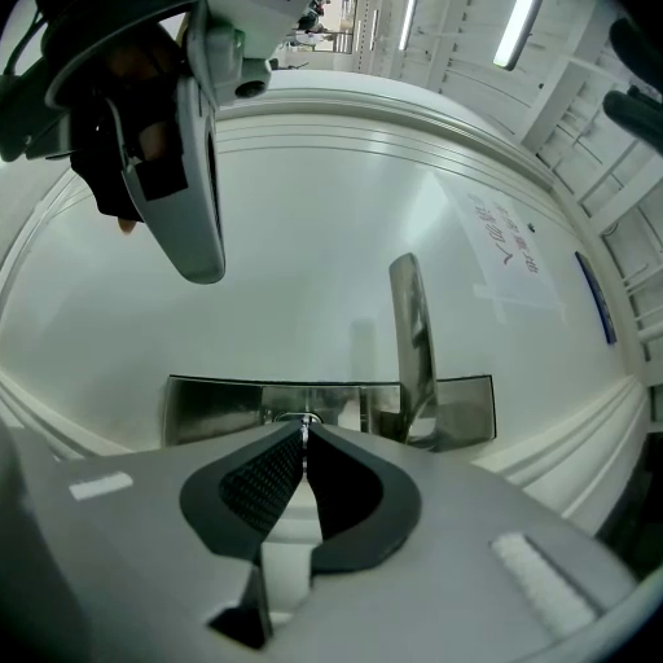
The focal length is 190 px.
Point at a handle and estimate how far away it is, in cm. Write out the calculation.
Location: (411, 330)
Edges: (398, 347), (432, 345)
Apparent size = sqrt((432 - 398)**2 + (347 - 345)**2) = 34 px
Real size ~ 2.1 cm
Distance from the camera = focal length * real size / apparent size = 190 * 2.1 / 34 = 11.7 cm
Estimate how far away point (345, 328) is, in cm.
18.5
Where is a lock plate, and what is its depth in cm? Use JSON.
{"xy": [207, 408], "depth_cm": 14.9}
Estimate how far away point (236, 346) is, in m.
0.175
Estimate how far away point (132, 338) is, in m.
0.171
